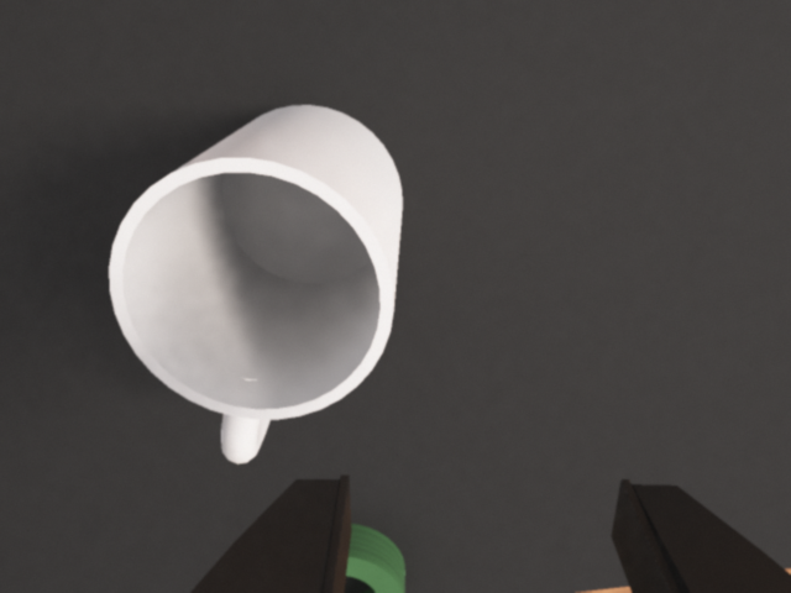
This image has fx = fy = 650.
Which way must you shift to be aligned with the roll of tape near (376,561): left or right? left
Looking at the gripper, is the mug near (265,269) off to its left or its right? left
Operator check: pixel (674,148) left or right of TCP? right
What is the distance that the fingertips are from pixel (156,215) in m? 0.107 meters
